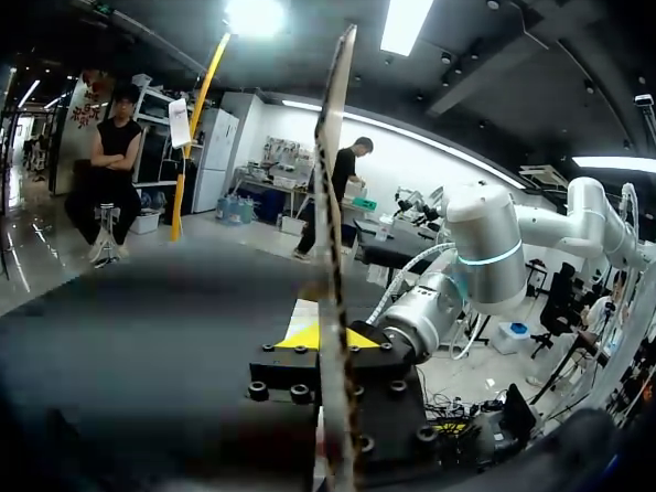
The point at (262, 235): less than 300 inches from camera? Yes
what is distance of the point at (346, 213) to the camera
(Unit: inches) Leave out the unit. 174.7
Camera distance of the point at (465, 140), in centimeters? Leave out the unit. 406.7
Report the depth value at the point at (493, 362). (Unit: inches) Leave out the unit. 61.3
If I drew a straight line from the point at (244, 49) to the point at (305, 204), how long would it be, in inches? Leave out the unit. 127.8
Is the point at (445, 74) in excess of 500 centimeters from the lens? No
